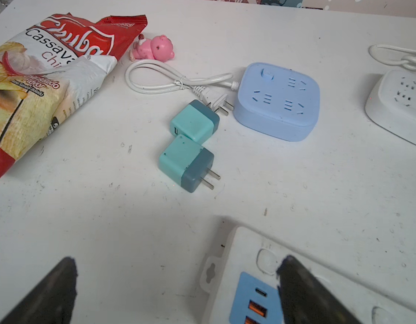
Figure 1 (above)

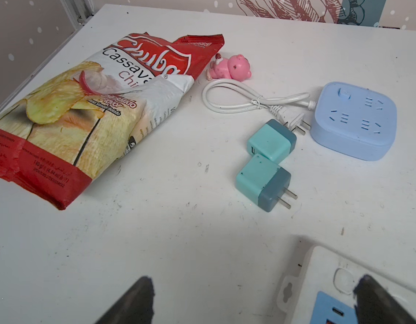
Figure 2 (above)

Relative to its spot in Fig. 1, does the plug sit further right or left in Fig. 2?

right

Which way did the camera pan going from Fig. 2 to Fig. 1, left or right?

right

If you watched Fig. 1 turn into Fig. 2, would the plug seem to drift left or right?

right

